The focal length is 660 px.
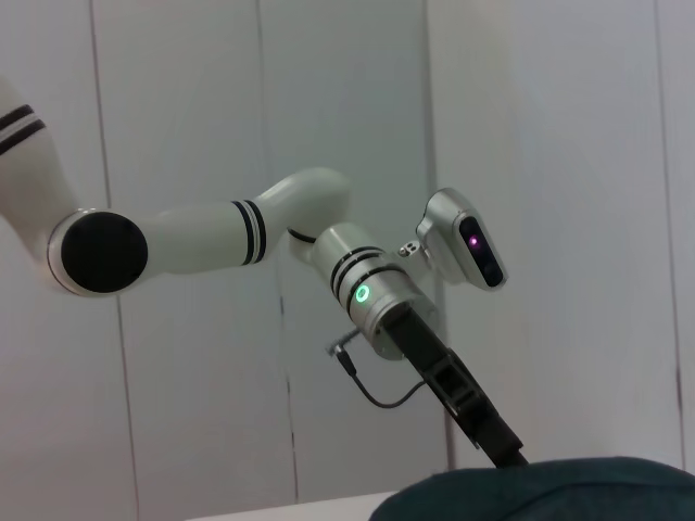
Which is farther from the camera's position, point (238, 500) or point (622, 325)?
point (238, 500)

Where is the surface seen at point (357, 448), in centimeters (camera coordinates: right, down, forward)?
(0.7, 41.8, 147.7)

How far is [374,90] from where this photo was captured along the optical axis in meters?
1.429

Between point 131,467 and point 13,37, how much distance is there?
37.59 inches

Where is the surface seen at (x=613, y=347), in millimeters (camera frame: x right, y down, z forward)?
(325, 107, 834)

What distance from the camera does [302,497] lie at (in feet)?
4.850

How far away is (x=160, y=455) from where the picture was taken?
4.785 ft

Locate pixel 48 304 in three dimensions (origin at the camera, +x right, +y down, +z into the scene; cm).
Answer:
(-66.0, 9.0, 142.9)

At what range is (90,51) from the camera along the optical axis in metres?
1.405

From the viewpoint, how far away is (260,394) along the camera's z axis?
1460mm

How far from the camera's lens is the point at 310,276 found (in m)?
1.447

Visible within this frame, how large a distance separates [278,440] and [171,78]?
82.2 centimetres

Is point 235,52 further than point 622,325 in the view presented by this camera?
Yes

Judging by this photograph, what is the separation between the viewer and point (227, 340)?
4.756 feet

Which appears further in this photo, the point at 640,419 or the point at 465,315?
the point at 465,315

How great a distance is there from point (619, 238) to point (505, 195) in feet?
1.014

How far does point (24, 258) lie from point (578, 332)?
3.746 ft

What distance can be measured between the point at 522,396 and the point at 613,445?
24.3 centimetres

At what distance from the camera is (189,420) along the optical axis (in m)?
1.457

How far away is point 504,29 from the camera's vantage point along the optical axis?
108.0cm

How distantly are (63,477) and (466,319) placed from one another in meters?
0.940
